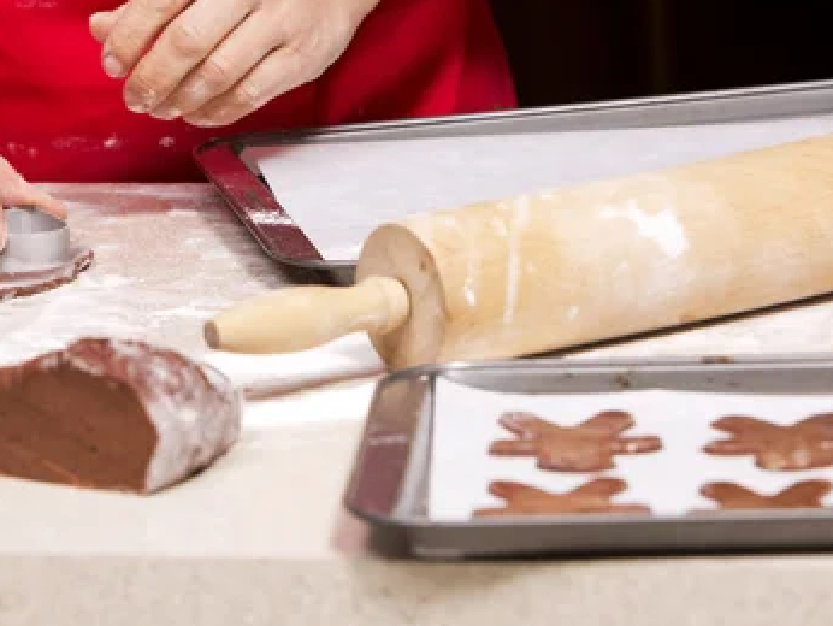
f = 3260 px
[request] Estimate how far from the lens the metal cookie cutter located at (22, 244) is. Reply in plain English.
[reply] About 1.80 m from the camera.
[request] Estimate how far from the lens the gingerbread man cookie located at (557, 502) is. Reply in plain English.
[reply] About 1.42 m from the camera.
[request] Estimate how far from the lens the surface at (653, 557) is. Reply in plain English.
[reply] About 1.41 m from the camera.
[request] Estimate how far from the lens the surface at (456, 432) is. Reply in plain English.
[reply] About 1.50 m from the camera.
[request] Estimate how far from the lens the surface at (721, 278) is. Reply in plain English.
[reply] About 1.65 m from the camera.
[request] Estimate how far from the lens the surface at (677, 232) is. Reply in plain English.
[reply] About 1.64 m from the camera.
[request] Report the point-to-point distance between the metal cookie cutter located at (22, 244) and the gingerbread man cookie located at (557, 502). Reply in plain English.
[reply] 0.48 m or so.
